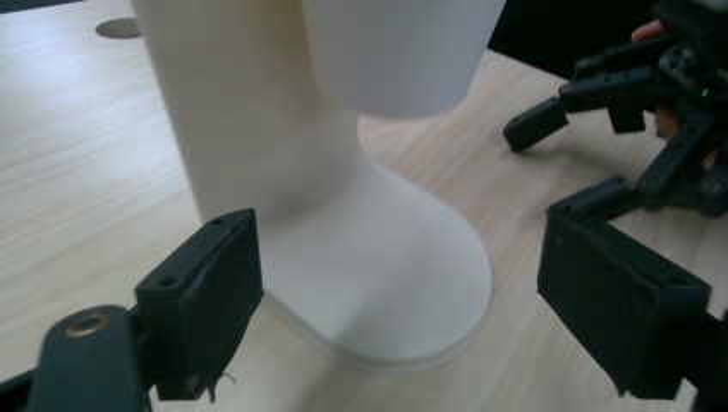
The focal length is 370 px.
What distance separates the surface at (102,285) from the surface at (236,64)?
It comes to 4.8 inches.
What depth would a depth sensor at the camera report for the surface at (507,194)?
Its depth is about 9.3 inches.
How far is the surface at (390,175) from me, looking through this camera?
I'd say 9.0 inches.
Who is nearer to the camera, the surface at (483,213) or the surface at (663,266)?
Closer: the surface at (663,266)
